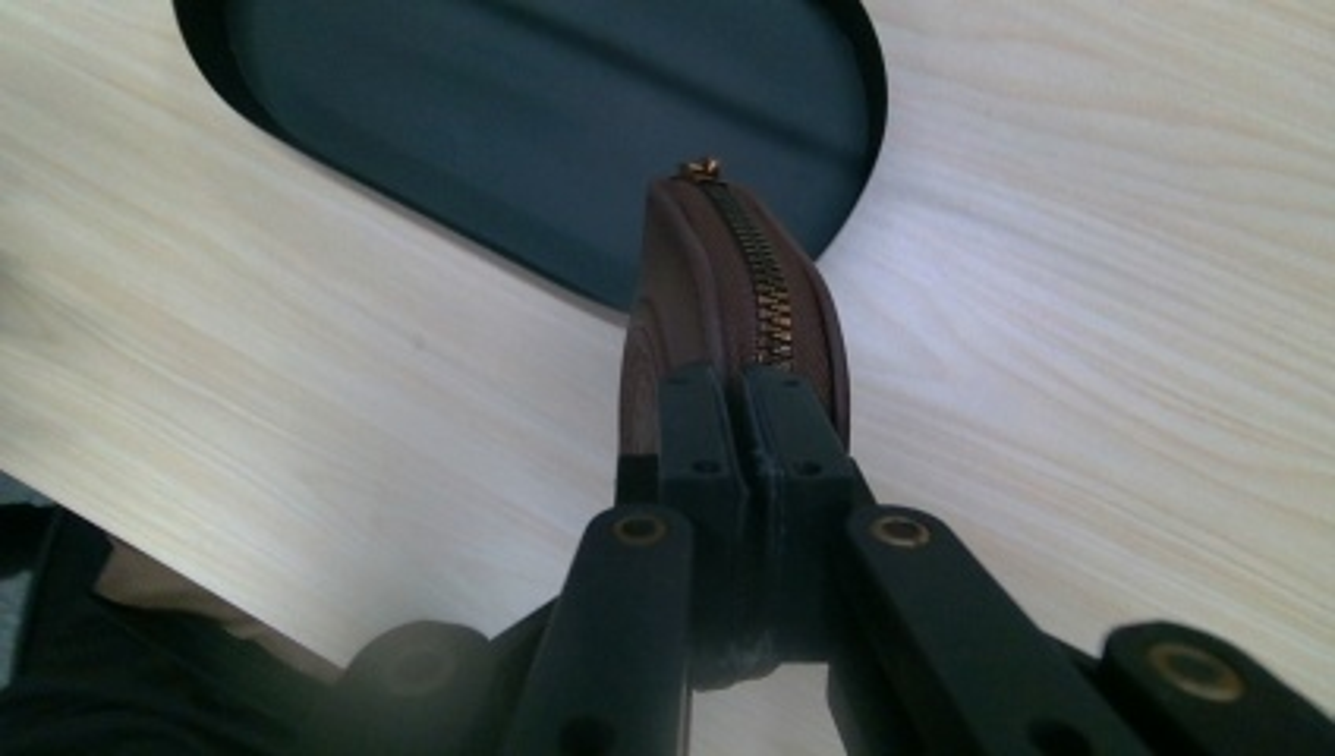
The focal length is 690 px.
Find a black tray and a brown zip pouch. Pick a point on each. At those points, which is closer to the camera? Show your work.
Black tray: pixel (508, 111), depth ≈ 28.6 cm
Brown zip pouch: pixel (735, 307), depth ≈ 14.4 cm
Comparison: 14.4 < 28.6
Answer: brown zip pouch
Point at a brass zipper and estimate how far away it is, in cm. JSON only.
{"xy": [754, 250], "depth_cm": 16.2}
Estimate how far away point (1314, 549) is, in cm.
26.4
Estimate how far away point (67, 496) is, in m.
0.323
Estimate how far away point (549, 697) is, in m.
0.051
